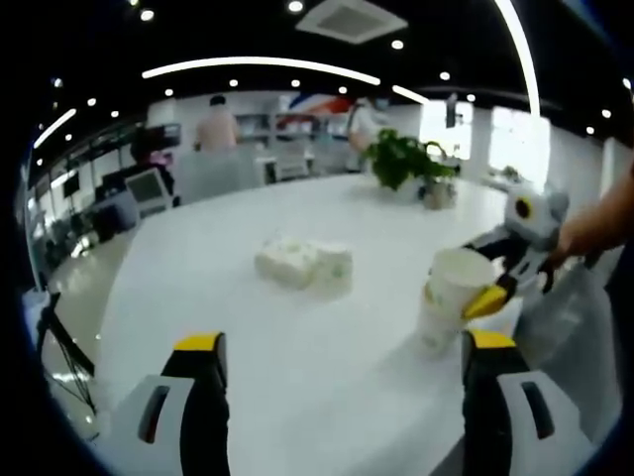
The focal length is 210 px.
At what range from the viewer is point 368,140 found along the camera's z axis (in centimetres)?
149.6

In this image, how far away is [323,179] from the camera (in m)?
1.251

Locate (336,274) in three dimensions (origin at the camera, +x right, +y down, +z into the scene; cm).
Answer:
(-0.3, 4.7, 32.4)

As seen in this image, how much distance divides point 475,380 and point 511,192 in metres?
0.232

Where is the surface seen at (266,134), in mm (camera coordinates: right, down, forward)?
(-1769, -2721, 4540)

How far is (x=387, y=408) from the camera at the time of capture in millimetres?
174

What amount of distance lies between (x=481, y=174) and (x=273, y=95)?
5672 millimetres

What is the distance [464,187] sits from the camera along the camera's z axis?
4.428ft

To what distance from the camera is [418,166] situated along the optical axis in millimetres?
751

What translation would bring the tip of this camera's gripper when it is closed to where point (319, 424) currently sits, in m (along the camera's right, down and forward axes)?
(-0.017, 0.135, 0.033)

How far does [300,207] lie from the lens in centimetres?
75.2

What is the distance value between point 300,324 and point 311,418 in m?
0.143

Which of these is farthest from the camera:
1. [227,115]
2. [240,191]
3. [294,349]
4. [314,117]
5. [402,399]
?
[314,117]

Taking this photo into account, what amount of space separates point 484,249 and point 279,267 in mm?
319

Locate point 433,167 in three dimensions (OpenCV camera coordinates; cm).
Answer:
(37.3, -30.0, 72.9)

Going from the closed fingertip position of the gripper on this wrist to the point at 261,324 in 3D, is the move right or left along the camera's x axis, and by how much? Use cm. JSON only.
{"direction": "left", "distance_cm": 11.1}

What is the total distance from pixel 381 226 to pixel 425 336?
42.1cm

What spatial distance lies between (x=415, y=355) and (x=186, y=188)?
1.128 meters

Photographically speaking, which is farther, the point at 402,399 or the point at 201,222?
the point at 201,222

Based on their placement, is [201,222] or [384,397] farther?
[201,222]

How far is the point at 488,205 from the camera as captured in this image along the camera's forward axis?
94.4cm

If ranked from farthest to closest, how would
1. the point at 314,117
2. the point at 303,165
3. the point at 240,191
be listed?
1. the point at 314,117
2. the point at 303,165
3. the point at 240,191

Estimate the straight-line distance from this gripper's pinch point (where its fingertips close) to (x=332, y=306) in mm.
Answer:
205

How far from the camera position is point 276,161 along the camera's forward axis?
106.65 inches

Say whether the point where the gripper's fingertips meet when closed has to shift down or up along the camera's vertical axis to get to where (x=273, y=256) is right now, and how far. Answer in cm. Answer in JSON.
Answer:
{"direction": "up", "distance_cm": 2.9}

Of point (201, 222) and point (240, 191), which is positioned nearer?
point (201, 222)

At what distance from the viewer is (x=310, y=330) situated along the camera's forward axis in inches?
10.95
